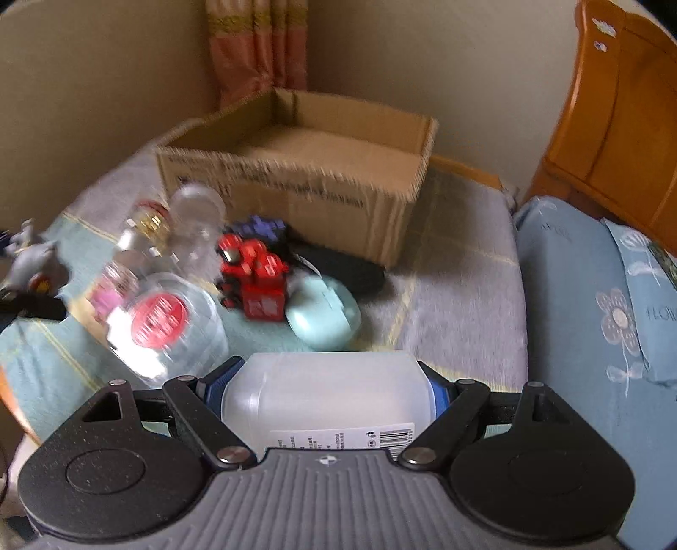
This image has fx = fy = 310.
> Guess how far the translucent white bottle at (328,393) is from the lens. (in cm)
roughly 10.5cm
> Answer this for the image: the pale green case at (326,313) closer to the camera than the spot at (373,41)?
yes
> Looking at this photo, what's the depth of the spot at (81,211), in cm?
roughly 30.9cm
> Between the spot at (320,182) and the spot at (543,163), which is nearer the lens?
the spot at (320,182)
